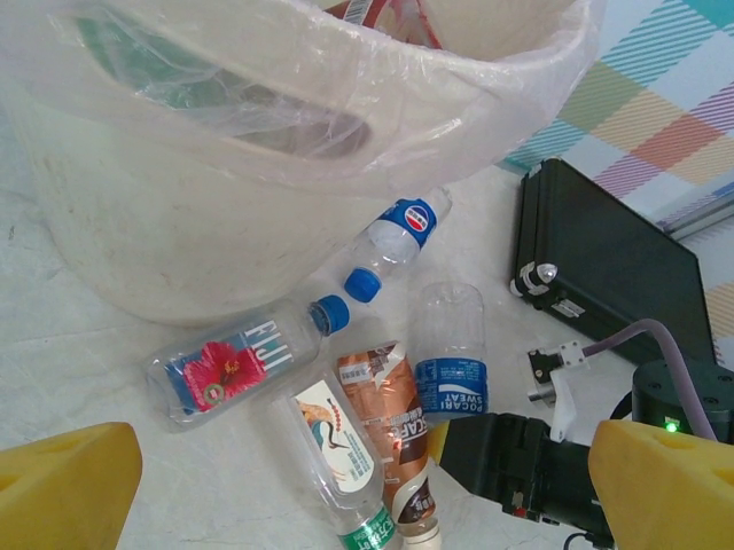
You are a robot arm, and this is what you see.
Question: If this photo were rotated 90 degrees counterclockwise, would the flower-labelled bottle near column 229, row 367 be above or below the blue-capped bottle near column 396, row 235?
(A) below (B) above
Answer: A

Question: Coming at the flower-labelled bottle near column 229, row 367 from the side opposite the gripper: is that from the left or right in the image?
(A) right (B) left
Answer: B

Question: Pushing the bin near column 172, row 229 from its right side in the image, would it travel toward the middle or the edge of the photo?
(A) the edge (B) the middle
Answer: A

